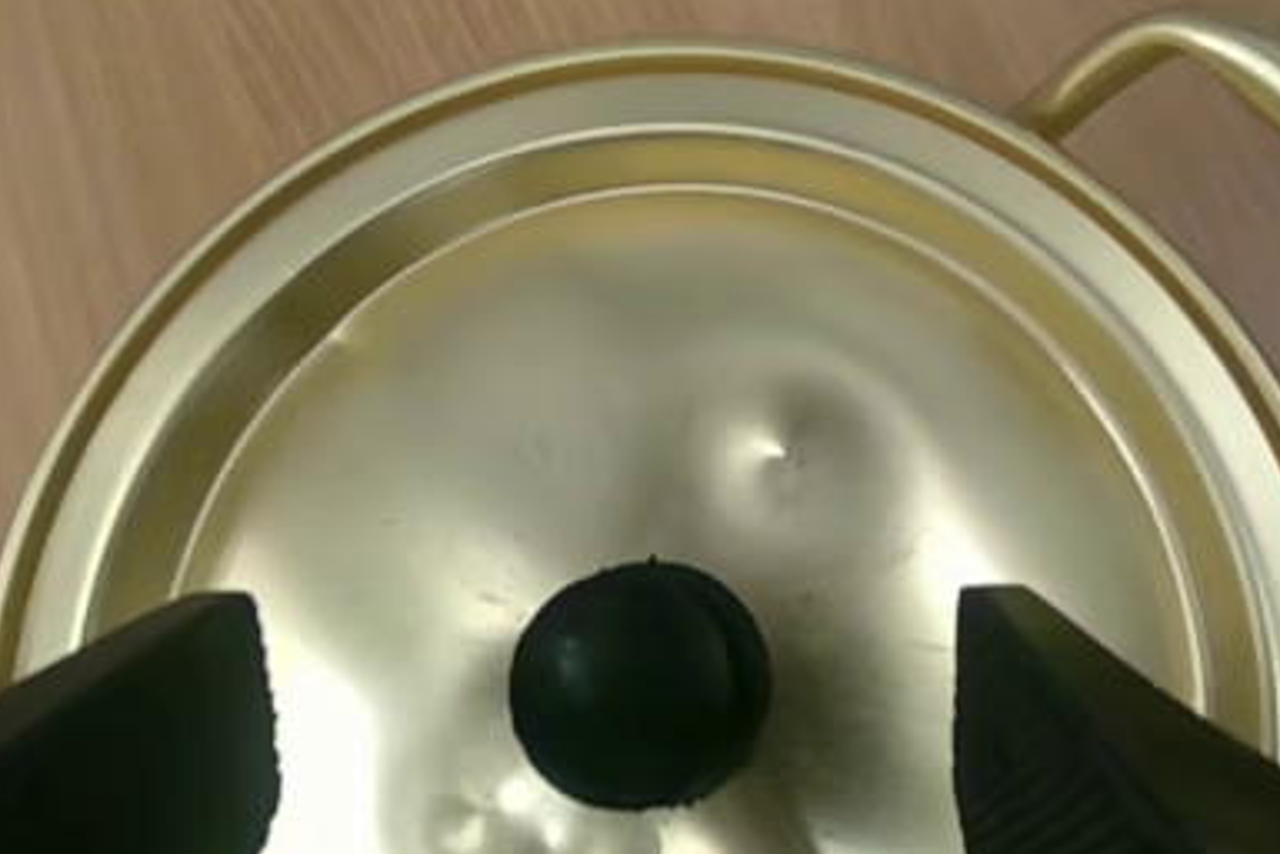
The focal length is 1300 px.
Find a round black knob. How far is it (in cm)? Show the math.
Location: (641, 682)
Edge pixels: (640, 562), (640, 812)
Span in the image = 812 - 562 = 250 px
Real span: about 2.6 cm
Distance from the camera = focal length * real span / span in the image = 1300 * 2.6 / 250 = 13.5 cm
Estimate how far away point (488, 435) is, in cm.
17.1
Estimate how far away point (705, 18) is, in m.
0.255
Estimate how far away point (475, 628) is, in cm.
16.1
